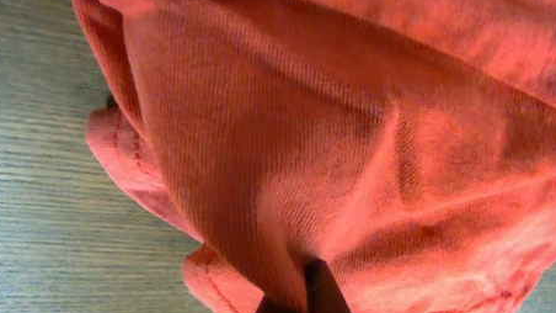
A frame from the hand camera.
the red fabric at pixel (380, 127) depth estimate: 0.110 meters
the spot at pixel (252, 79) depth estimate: 0.104 meters
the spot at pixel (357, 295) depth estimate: 0.142 meters
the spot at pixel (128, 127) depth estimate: 0.119 meters
